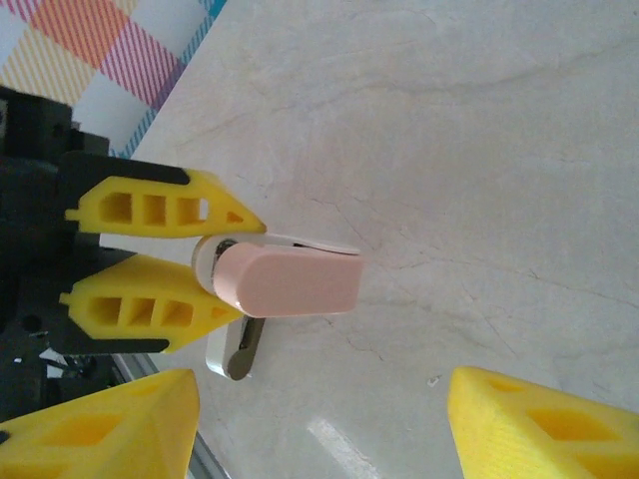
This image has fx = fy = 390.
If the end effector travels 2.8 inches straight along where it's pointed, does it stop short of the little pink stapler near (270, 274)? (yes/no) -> no
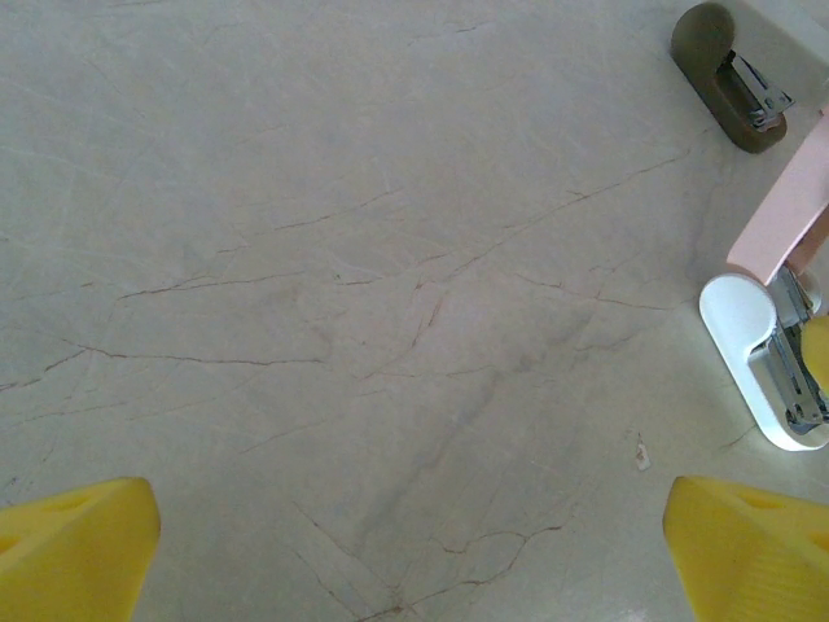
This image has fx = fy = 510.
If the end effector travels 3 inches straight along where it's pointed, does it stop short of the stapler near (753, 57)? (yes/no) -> yes
